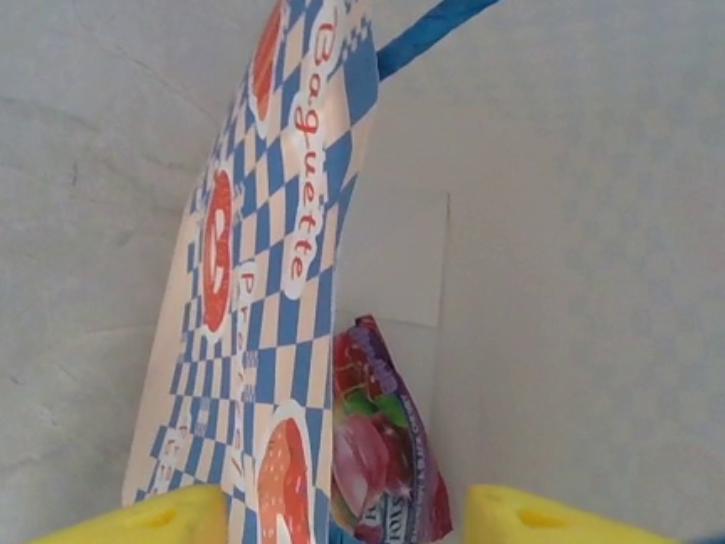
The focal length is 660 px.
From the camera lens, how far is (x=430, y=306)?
1.352ft

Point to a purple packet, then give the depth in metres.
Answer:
[383,454], 0.338 metres

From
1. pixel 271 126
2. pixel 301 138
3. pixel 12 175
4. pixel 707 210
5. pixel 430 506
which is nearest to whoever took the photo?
pixel 301 138

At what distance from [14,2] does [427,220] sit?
26.7cm

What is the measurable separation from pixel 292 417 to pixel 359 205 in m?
0.30

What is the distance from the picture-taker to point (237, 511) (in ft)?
0.49

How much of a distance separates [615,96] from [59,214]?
0.28 m

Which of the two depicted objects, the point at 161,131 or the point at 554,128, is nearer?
the point at 554,128

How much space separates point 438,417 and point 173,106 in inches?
9.41

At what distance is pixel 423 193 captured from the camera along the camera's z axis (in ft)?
1.40

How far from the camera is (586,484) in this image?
0.30m

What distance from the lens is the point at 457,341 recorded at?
40.4cm

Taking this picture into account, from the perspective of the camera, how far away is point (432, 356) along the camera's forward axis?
40.7 centimetres

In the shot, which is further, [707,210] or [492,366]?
[492,366]

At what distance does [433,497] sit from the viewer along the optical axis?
35.9 centimetres

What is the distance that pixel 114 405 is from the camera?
12.98 inches

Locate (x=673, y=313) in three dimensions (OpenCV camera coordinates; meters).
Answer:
(0.131, 0.017, 0.281)

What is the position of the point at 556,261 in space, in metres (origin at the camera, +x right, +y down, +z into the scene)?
(0.099, -0.006, 0.342)
